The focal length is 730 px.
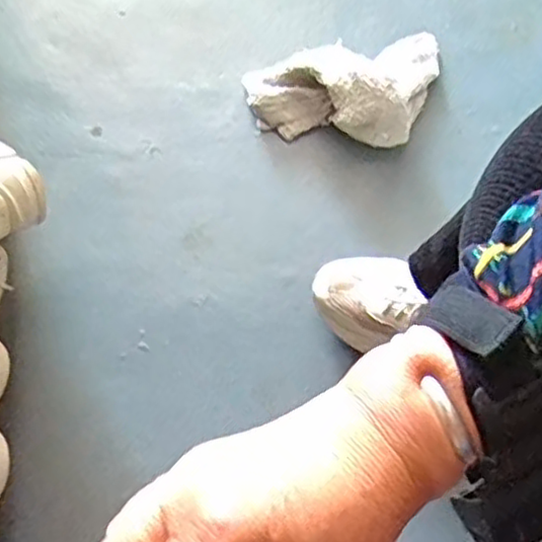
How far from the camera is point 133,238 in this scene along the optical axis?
0.824 meters

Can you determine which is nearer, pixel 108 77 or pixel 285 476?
pixel 285 476

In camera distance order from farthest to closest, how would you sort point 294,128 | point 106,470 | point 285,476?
1. point 294,128
2. point 106,470
3. point 285,476

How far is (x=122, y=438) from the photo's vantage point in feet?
2.495

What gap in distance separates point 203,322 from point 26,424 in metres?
0.208

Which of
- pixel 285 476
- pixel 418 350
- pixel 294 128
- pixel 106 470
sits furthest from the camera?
pixel 294 128

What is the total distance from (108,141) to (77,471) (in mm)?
375

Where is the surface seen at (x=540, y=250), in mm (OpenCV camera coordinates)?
(104, -8, 278)

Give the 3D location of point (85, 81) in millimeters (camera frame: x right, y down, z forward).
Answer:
(-223, -228, 885)

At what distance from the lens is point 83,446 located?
29.73 inches

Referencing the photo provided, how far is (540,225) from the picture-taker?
285 millimetres

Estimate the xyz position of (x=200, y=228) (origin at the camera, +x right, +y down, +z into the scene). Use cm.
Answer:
(-8.1, -4.8, 83.1)

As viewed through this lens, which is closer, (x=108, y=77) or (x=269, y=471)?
(x=269, y=471)

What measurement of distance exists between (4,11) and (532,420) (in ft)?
2.796

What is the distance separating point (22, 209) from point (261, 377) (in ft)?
0.966

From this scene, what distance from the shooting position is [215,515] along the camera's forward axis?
0.816 ft

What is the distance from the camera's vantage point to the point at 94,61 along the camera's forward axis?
89.1 cm

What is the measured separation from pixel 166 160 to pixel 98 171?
78 millimetres

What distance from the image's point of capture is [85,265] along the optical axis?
81.2 centimetres

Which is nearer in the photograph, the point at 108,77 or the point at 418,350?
the point at 418,350

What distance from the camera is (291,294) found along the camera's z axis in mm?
811

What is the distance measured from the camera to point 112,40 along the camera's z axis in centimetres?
89.9
